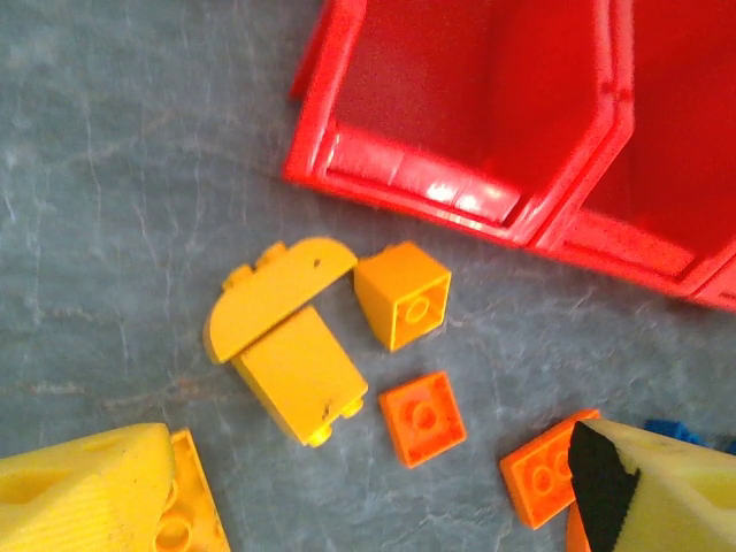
Starting your eye at the small yellow plastic block @ 403,286 in the image and moving it to the yellow-orange lego @ 190,528, does your gaze move right or left? Return JSON.
=> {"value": "left"}
Switching this landscape shot to portrait by rotating it 90 degrees to the right, is the small yellow plastic block @ 403,286 below or above the yellow-orange lego @ 190,528? Return JSON.
=> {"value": "below"}
